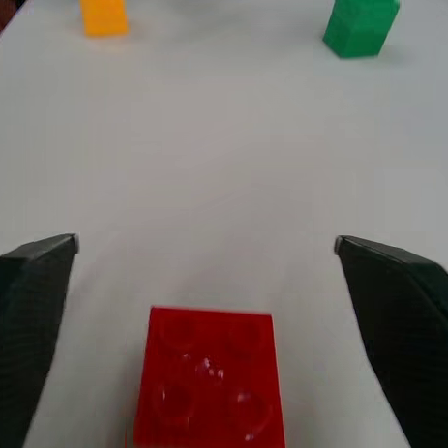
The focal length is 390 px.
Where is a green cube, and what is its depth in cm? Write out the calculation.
Position in the image: (364, 14)
Edges: (333, 8), (387, 33)
Size in pixels = √((387 − 333)² + (33 − 8)²) = 60 px
True size ≈ 4.0 cm
Distance from the camera = focal length × true size ÷ size in pixels = 390 × 4.0 ÷ 60 = 26.0 cm
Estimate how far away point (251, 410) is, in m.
0.086
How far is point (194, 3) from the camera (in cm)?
31.9
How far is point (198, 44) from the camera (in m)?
0.275
